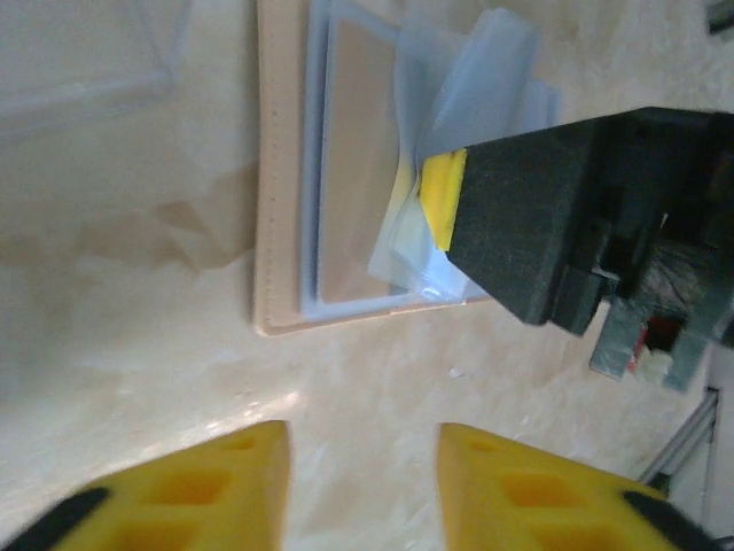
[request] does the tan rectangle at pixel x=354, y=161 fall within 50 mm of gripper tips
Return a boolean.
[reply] false
